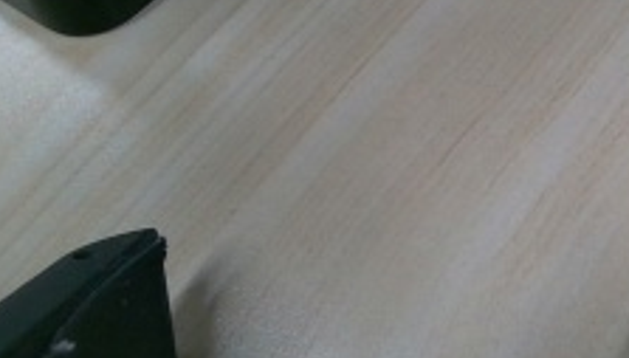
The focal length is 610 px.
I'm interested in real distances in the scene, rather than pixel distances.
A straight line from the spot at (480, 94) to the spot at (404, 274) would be 4.1 cm long.
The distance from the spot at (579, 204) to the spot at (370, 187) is 3.8 cm.
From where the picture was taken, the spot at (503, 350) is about 9.3 cm away.
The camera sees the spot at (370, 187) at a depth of 11.1 cm.
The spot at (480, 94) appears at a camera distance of 11.8 cm.
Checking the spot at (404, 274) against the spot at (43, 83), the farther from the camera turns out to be the spot at (43, 83).
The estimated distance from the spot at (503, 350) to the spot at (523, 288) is 1.1 cm.
